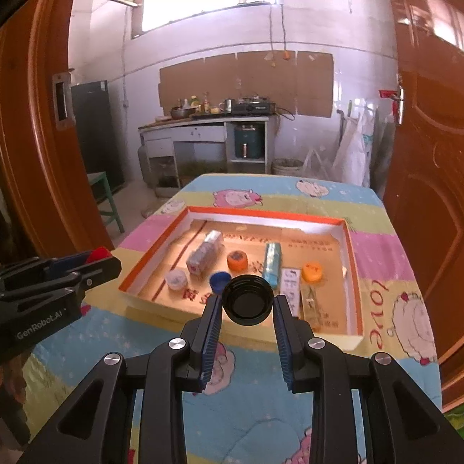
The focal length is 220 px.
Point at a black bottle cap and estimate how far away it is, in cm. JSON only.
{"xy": [248, 303], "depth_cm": 12.8}
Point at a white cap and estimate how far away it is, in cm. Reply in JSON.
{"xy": [176, 277], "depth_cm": 29.1}
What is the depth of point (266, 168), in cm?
170.9
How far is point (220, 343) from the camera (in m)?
0.226
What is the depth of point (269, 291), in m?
0.124
